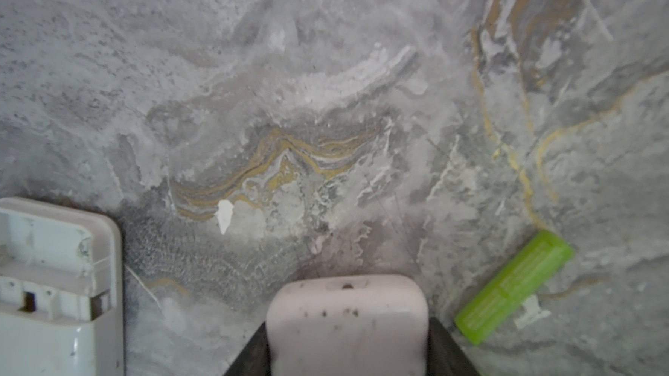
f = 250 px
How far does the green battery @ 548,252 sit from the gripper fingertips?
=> 3 in
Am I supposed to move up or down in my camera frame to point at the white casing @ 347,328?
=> up
